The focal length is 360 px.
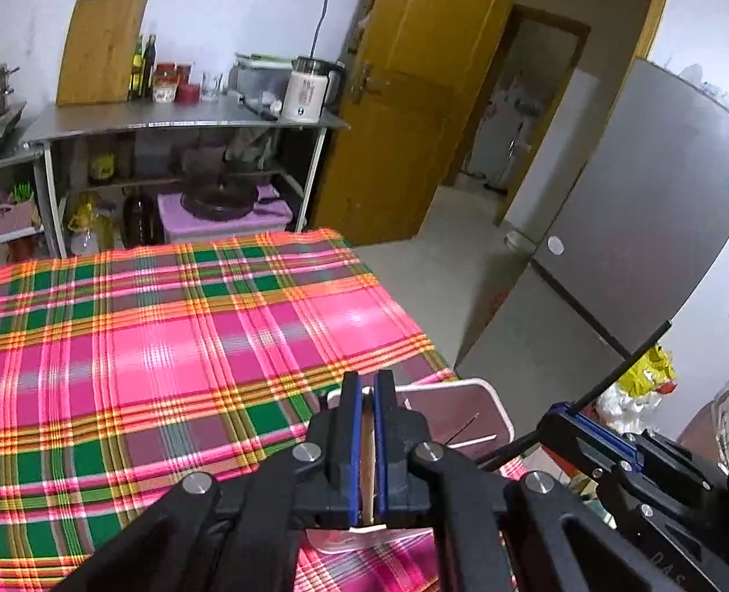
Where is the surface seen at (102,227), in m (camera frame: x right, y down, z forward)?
(-1.074, -0.276, 1.150)

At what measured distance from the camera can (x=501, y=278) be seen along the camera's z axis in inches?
87.21

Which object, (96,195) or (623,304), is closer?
(623,304)

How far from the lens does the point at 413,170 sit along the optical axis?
179.1 cm

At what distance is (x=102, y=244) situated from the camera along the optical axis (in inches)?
45.30

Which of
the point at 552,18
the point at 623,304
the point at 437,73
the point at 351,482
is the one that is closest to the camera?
the point at 351,482

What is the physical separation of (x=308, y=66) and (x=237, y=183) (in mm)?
539

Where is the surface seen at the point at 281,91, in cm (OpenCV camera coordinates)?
(-32.4, -79.4, 119.6)

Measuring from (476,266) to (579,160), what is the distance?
122.0 cm

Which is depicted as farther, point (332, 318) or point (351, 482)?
point (332, 318)

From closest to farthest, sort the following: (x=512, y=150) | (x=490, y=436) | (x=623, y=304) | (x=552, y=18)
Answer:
(x=490, y=436) → (x=623, y=304) → (x=552, y=18) → (x=512, y=150)

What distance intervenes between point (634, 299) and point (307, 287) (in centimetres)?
90.0

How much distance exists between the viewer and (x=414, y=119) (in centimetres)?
153.7

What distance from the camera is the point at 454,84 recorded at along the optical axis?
4.949 feet

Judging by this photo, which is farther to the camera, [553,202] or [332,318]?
[553,202]

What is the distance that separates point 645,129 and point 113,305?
122.6 cm

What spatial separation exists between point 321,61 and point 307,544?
129.7cm

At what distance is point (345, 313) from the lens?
0.501 metres

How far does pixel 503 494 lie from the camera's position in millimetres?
67

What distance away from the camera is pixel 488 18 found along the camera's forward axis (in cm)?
128.8

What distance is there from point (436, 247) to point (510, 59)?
2149 millimetres

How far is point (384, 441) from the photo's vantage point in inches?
3.31

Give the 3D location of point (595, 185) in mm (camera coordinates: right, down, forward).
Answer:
(670, -318, 835)
